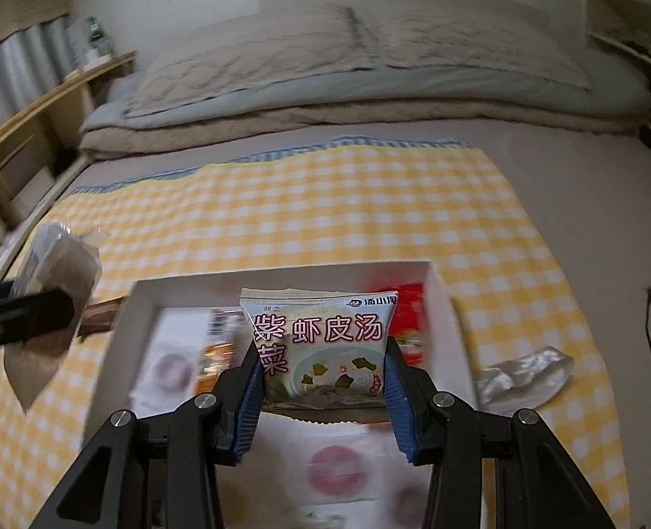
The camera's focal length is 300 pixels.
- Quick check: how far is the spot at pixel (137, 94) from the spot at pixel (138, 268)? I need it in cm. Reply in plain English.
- The distance is about 63.1 cm.
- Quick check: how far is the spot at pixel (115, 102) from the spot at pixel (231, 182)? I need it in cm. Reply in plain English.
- Somewhere around 64.0 cm.
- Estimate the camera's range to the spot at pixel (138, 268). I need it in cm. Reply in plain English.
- Looks like 36.4 cm.
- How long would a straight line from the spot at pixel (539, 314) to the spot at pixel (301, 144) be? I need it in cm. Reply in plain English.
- That's roughly 52.3 cm.
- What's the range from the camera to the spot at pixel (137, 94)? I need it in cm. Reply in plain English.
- Somewhere near 63.1 cm.
